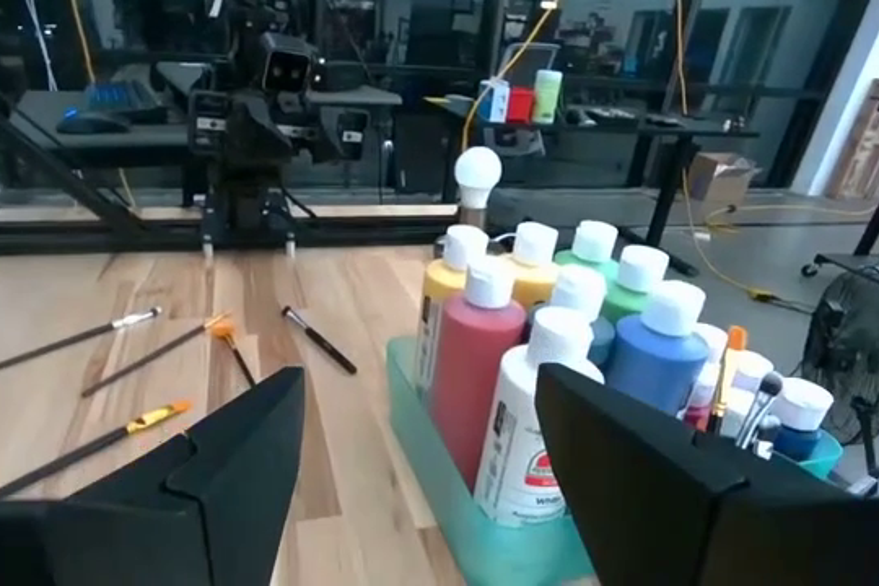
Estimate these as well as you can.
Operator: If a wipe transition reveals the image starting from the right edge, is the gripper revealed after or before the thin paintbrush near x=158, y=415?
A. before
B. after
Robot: A.
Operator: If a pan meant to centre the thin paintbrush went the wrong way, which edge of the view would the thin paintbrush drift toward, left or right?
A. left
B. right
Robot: A.
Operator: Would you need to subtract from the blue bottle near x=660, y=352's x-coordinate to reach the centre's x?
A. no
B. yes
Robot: B.
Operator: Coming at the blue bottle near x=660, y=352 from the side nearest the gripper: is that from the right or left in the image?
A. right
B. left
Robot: B.
